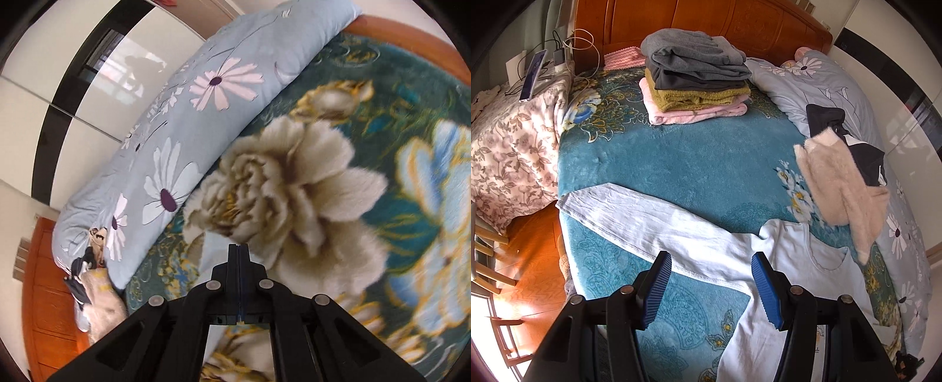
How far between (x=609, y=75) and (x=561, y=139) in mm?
358

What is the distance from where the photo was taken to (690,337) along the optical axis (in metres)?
0.213

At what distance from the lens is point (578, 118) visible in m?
0.340

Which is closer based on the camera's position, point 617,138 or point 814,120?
point 617,138

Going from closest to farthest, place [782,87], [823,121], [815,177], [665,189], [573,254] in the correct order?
[573,254], [665,189], [815,177], [823,121], [782,87]

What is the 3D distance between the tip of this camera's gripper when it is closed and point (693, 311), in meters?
0.159

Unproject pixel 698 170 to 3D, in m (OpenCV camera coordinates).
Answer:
(-0.022, -0.074, 0.362)

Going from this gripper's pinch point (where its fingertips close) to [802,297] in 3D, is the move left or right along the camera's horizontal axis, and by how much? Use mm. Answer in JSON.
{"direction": "right", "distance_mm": 43}

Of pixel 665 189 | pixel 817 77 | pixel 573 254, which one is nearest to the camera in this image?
pixel 573 254

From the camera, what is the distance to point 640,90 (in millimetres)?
463

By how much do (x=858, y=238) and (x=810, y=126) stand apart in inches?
16.29

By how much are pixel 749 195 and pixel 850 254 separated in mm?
308

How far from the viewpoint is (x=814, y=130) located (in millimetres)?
522

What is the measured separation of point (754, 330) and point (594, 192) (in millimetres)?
358

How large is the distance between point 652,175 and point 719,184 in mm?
132

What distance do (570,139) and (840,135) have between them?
0.804m

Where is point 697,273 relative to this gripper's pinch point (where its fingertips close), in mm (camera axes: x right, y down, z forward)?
(-18, 65, 128)

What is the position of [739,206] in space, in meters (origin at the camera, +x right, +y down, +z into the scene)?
(0.058, -0.001, 0.347)

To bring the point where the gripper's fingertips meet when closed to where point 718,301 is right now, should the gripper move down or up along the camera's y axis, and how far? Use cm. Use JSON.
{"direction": "down", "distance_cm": 10.8}

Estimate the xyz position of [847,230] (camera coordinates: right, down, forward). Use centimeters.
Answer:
(39.7, 6.7, 40.7)

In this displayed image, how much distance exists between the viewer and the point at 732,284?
26.1 cm

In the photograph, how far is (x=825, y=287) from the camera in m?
0.299

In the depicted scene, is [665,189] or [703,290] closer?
[703,290]

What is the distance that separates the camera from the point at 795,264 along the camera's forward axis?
0.310 m

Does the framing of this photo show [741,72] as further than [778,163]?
No

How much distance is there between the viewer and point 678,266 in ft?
0.839

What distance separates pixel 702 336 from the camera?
21.7cm
